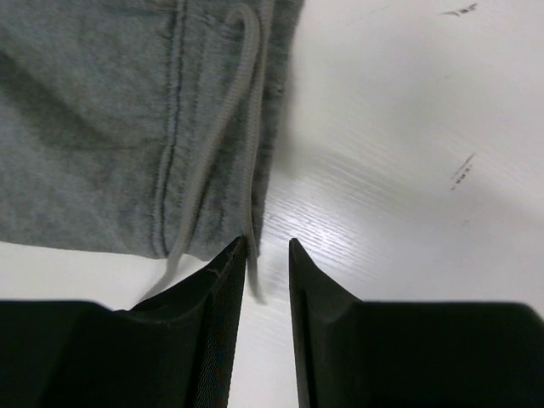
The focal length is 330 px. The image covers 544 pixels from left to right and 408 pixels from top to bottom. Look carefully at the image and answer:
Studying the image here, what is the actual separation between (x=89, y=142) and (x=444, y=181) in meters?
0.185

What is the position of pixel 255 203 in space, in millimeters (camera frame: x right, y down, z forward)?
(-13, 1, 181)

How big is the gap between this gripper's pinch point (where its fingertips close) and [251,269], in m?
0.057

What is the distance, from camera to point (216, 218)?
179 millimetres

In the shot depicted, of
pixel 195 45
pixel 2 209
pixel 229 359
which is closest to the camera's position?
pixel 229 359

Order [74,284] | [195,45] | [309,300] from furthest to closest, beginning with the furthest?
[74,284], [195,45], [309,300]

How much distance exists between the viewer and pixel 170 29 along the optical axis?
0.474 ft

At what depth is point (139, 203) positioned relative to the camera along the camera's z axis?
175 mm

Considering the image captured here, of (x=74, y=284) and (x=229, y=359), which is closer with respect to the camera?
(x=229, y=359)

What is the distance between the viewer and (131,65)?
0.495 ft

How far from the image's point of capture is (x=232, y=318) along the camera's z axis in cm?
11.7

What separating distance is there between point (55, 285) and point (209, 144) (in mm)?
144

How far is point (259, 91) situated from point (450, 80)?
0.090m

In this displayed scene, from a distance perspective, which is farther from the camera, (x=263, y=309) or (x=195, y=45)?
(x=263, y=309)

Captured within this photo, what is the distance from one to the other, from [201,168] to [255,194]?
0.103 feet

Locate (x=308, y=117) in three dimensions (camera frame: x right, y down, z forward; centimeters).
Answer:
(1.4, -4.1, 16.4)

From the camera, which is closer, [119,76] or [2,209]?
[119,76]

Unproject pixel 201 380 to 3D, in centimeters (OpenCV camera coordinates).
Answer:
(-1.7, 4.0, 7.4)

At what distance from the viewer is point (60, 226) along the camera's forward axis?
7.18 inches

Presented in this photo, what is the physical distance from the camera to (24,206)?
17.7cm

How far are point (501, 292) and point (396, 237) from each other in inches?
3.34

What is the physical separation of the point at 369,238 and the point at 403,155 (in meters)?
0.051

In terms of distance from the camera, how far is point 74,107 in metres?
0.159

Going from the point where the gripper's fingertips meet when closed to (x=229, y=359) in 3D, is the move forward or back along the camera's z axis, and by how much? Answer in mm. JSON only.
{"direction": "back", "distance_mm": 36}

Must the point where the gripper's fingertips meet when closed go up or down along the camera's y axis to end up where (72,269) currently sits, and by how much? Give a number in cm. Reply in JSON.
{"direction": "down", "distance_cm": 2.3}

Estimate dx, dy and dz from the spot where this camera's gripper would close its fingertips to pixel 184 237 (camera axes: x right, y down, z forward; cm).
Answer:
(-4.6, 0.0, 3.2)

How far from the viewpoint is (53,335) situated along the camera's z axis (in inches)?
1.27
